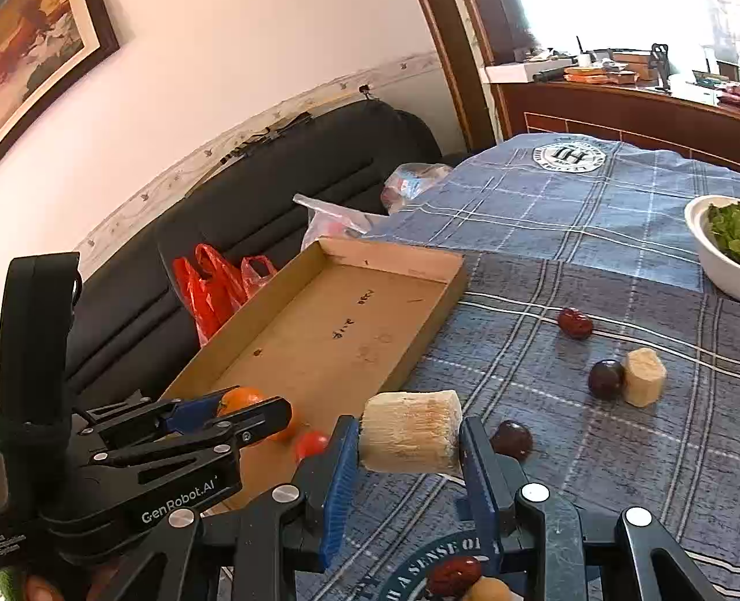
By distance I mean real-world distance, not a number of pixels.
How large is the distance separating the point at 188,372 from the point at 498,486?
345 mm

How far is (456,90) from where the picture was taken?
1225mm

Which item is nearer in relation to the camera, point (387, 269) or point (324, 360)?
point (324, 360)

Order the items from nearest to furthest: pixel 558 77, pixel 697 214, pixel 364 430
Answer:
pixel 364 430 → pixel 697 214 → pixel 558 77

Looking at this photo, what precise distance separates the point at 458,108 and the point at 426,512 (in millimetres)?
1461

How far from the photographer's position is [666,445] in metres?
0.153

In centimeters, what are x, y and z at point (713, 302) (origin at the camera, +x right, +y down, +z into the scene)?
(28.4, -0.8, 19.5)

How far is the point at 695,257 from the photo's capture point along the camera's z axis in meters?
0.251

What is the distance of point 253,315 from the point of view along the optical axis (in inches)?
15.43

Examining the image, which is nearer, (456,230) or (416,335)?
(416,335)

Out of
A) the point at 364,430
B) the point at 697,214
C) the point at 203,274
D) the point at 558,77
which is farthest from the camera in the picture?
the point at 203,274

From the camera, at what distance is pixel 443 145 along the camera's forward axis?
1480mm

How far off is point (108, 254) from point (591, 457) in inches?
61.31

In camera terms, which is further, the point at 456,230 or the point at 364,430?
the point at 456,230

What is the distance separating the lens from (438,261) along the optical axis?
0.346 m

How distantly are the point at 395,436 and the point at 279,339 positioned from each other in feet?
0.929

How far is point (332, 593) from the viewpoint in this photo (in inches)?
6.45

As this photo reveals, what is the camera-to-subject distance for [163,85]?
101.7 centimetres

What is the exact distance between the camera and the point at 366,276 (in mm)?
410

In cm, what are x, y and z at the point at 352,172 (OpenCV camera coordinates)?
(-6.9, -44.8, 119.5)

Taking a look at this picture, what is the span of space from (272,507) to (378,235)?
426mm

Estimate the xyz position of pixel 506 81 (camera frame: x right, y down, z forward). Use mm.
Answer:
(391, -682, 883)

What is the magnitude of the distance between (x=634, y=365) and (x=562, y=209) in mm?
272
